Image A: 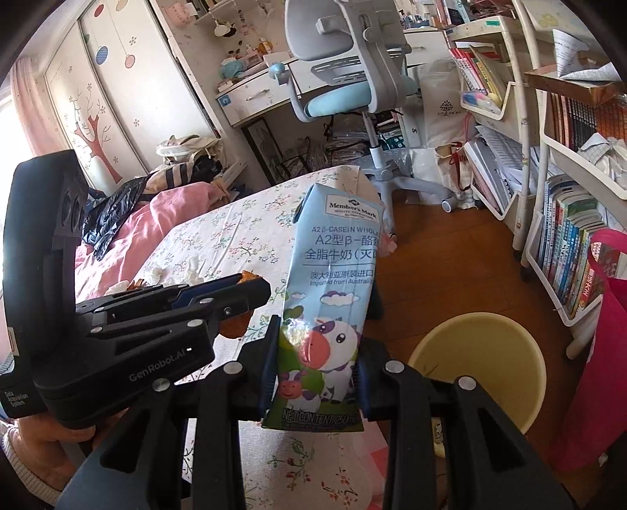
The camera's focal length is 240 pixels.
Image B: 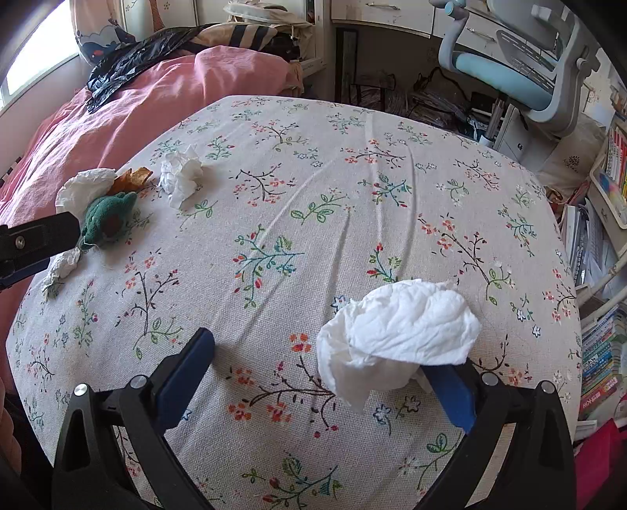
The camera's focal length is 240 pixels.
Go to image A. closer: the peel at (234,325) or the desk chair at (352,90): the peel
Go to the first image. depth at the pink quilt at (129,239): 0.565 meters
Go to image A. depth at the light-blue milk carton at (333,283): 0.102 meters
